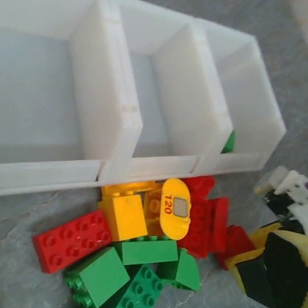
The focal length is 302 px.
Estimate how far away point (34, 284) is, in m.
0.249
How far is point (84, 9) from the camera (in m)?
0.295
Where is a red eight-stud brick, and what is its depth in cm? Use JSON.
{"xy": [73, 238], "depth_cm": 25.7}
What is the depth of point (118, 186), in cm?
29.8
